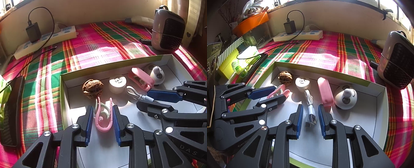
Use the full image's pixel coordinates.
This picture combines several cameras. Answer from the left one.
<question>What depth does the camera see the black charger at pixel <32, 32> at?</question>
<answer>8.4 inches</answer>
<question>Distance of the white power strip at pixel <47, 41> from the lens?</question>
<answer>9.7 inches</answer>
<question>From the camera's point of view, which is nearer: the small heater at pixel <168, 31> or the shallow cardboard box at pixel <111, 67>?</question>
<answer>the shallow cardboard box</answer>
